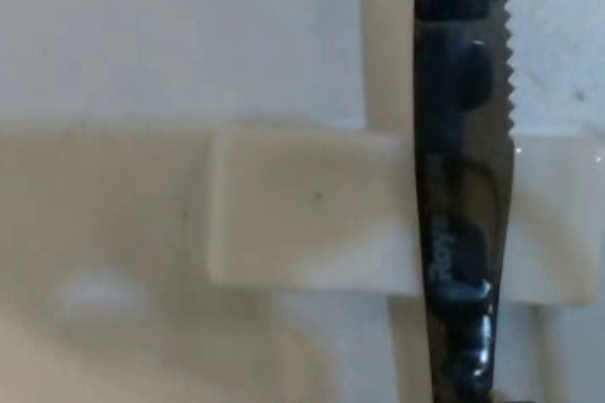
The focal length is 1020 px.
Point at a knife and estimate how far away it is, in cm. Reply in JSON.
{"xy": [464, 147], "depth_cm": 18.9}
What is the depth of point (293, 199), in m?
0.198
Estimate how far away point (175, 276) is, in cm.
21.5
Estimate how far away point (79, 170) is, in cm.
21.4
